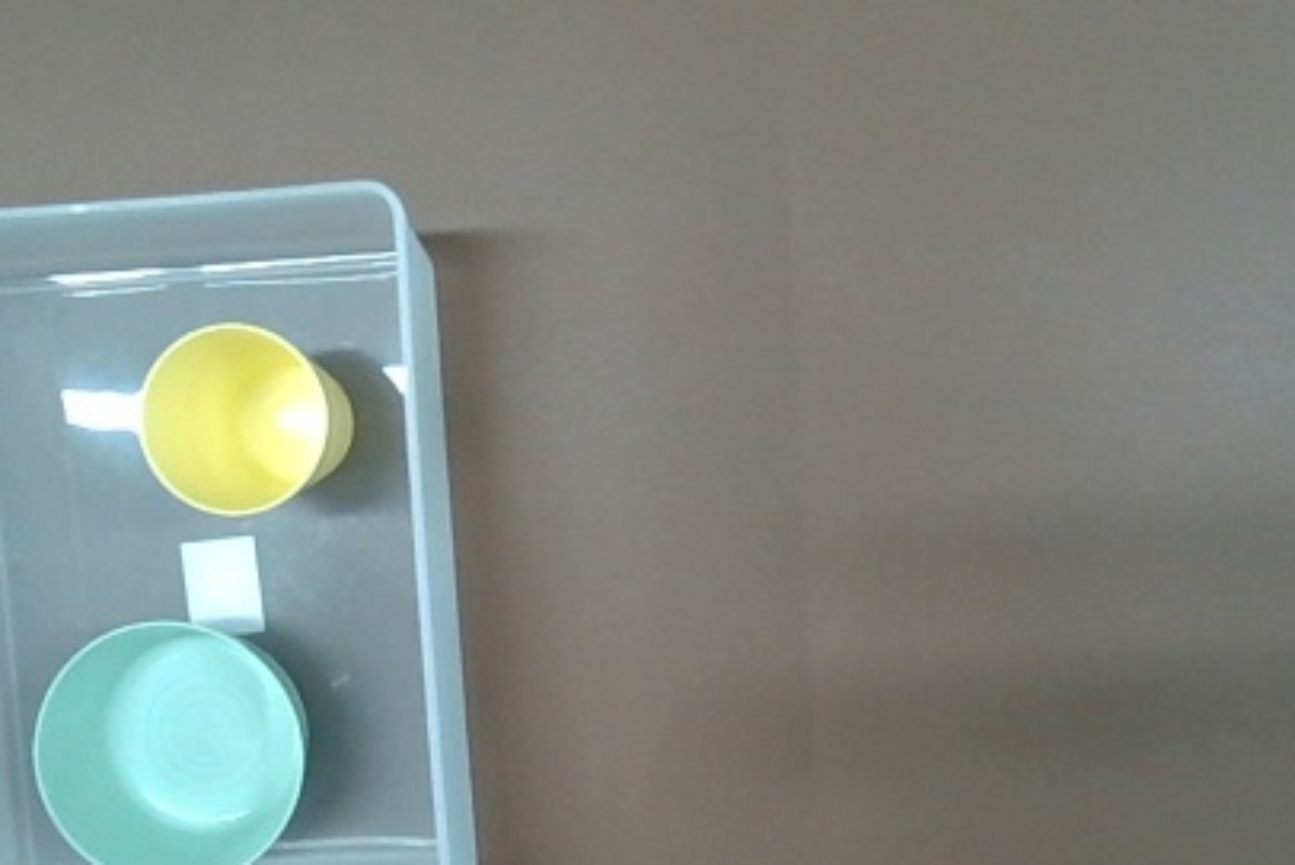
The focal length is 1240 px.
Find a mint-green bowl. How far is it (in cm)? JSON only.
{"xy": [170, 742], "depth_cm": 59.0}
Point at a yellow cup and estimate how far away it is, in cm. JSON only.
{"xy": [247, 422], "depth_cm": 56.8}
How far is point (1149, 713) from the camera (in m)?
0.585
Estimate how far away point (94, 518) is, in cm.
58.5
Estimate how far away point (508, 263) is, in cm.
57.6
